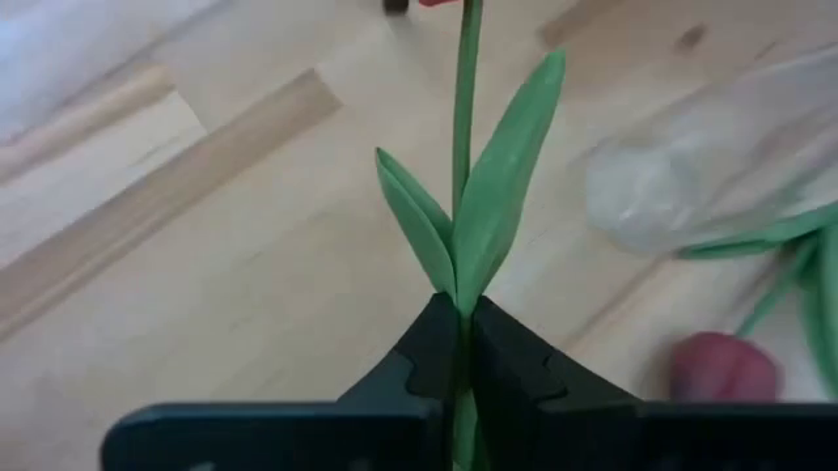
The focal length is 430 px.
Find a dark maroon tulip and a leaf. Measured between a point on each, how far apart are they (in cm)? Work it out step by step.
Dark maroon tulip: at (723, 370), depth ≈ 19.0 cm
Leaf: at (420, 215), depth ≈ 11.3 cm
Difference across the image ≈ 15.2 cm
Depth difference = 19.0 - 11.3 = 7.7 cm
Total distance = √(difference across the image² + depth difference²) = √(15.2² + 7.7²) = 17.0 cm
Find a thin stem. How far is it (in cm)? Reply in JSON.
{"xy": [807, 246], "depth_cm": 21.5}
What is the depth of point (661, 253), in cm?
22.2
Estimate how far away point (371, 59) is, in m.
0.233
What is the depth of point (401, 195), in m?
0.118
